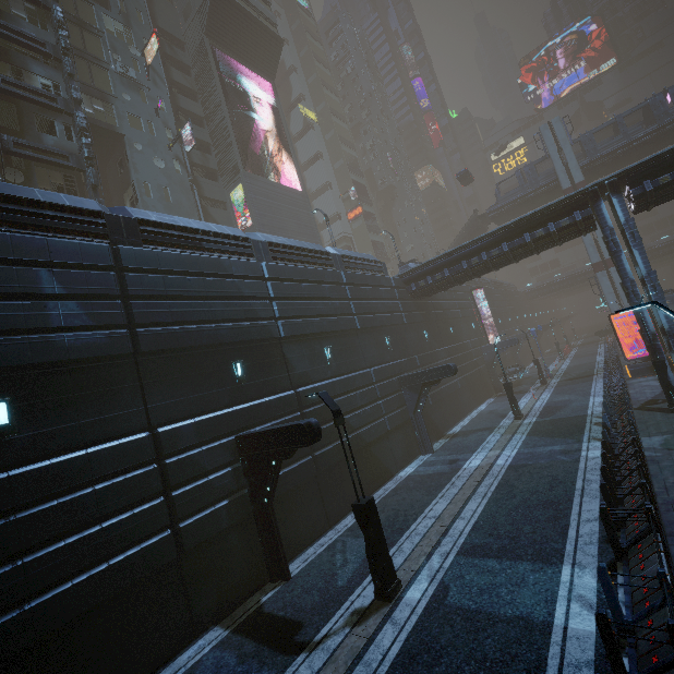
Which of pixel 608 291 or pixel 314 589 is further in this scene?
pixel 608 291

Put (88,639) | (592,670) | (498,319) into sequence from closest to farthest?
(592,670)
(88,639)
(498,319)

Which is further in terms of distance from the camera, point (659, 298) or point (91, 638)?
point (659, 298)

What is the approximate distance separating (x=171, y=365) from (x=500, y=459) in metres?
15.2

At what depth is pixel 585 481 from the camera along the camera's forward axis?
12.2 m

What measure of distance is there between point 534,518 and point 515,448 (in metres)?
7.33

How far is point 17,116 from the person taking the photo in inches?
854

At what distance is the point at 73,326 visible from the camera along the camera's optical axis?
9.71m

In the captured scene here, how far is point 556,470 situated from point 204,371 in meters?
14.1

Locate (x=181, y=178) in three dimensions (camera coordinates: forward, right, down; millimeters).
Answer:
(29573, -13102, -13422)

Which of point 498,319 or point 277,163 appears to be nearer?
point 277,163

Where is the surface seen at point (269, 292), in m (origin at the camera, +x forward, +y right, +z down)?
(15.79, -3.01, -2.00)

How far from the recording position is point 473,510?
12.5m

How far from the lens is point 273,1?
66.2 m

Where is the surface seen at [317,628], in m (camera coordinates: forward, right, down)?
(8.86, -0.47, 7.36)

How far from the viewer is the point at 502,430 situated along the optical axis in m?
21.6

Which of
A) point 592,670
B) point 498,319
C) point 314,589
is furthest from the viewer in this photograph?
point 498,319

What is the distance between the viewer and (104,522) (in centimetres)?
902

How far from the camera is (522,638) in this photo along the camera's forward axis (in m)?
6.84

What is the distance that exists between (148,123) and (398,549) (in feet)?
114

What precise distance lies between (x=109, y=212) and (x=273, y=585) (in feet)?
45.7

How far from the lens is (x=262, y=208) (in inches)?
1331

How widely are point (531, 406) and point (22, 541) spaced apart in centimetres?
2764
